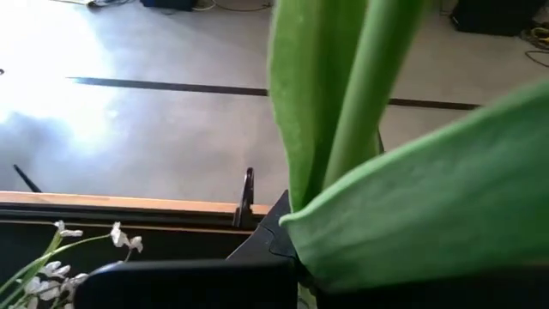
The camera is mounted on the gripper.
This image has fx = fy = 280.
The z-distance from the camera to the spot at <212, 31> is 237.9 cm.
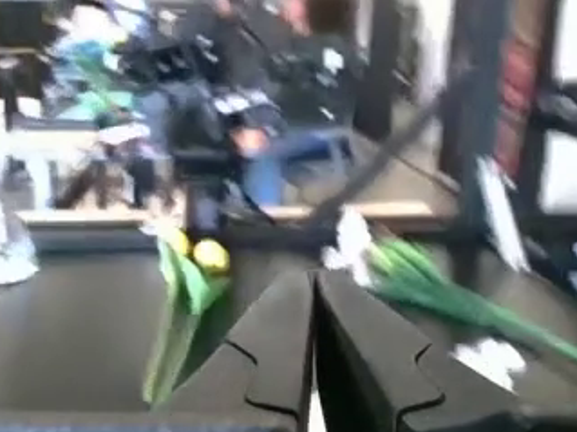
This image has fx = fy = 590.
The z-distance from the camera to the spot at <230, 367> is 6.8 cm.
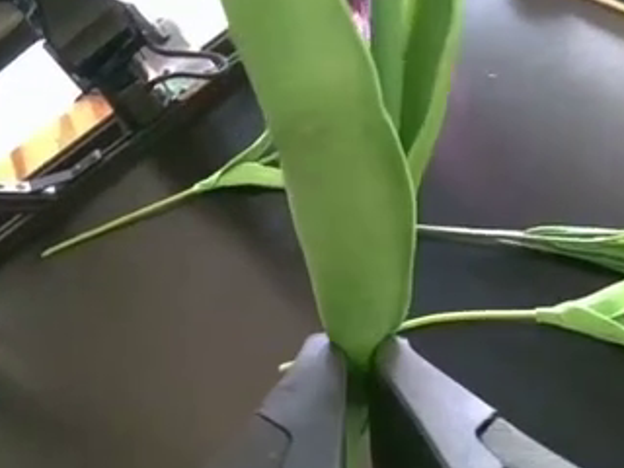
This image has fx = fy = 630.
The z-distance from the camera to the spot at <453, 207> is 46.2 cm.
